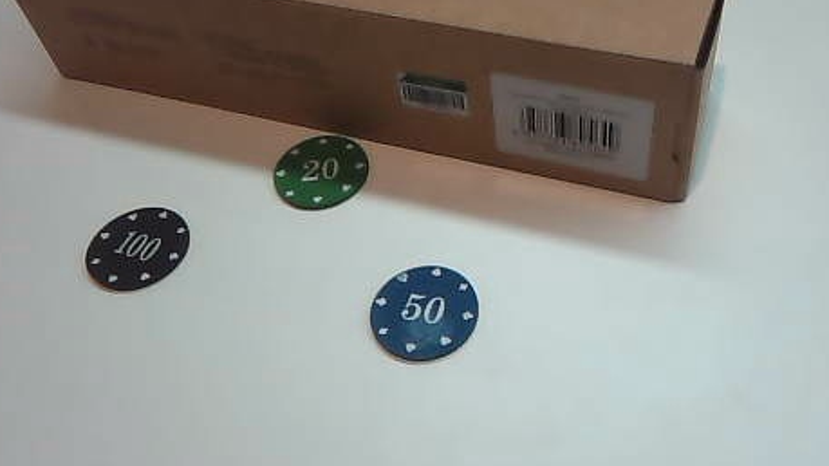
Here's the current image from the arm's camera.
What width must the gripper clear to close on the green chip, in cm? A rough figure will do. Leave out the unit. Answer: 4
Depth reading at the box at pixel (558, 62), in cm? A rough figure will do. Leave out the unit. Answer: 28
